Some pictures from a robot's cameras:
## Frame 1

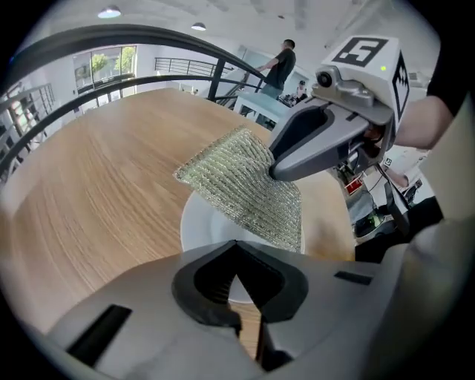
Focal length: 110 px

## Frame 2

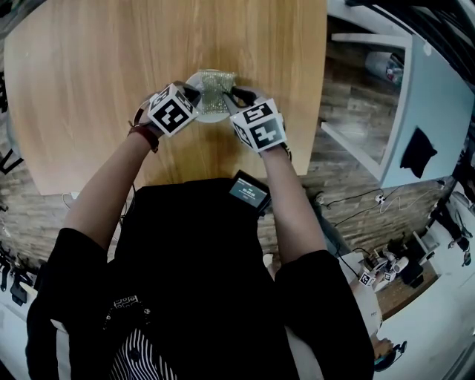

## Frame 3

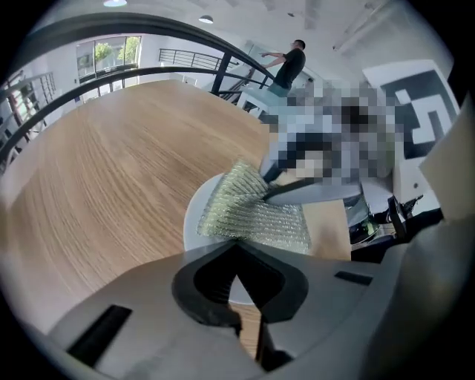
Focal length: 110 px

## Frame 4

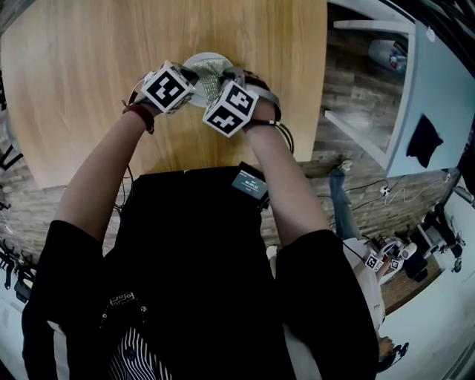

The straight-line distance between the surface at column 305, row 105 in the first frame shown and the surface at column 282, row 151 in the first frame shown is 0.083 m.
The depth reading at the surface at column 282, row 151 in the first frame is 0.128 m.
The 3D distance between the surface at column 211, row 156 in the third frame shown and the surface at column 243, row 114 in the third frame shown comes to 0.205 m.
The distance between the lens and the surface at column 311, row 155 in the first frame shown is 0.102 m.
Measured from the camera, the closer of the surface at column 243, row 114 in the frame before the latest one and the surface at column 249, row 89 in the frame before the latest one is the surface at column 243, row 114 in the frame before the latest one.
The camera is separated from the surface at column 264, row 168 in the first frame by 0.119 m.
